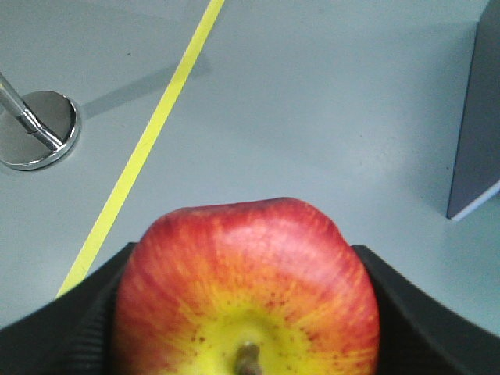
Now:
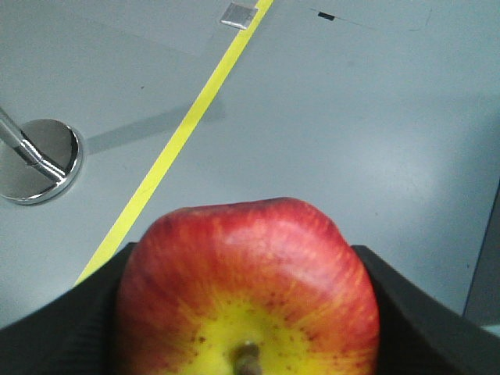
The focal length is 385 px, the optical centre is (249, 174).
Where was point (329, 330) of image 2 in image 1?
moved
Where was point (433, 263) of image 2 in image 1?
[418, 170]
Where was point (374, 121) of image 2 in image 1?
[350, 57]
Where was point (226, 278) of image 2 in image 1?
moved
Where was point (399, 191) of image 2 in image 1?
[380, 114]
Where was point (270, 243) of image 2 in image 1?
moved
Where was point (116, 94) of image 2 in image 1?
[104, 63]
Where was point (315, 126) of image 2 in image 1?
[296, 68]
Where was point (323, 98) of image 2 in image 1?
[300, 42]
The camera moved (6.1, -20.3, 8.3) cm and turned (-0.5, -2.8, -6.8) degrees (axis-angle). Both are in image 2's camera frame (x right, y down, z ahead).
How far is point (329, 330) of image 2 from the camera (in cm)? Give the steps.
Same point in image 1: it moved, so can't triangulate
Depth: about 8.7 cm
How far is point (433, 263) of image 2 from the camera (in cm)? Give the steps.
Same point in image 1: (418, 170)
Lens distortion: small
Without the rotation = (418, 170) rotated by (0.5, 2.8, 6.8) degrees = (440, 188)
Parallax in y = 188 - 263 = -75 px
Pixels from centre = 188 - 174 = 14 px
Depth = (focal length * move down - pixels from centre * move ahead) / parallax = (385 * (-20.3) - 14 * 8.3) / (-75) = (-7815.5 - 116.2) / (-75) = -7931.7 / (-75) = 105.8 cm
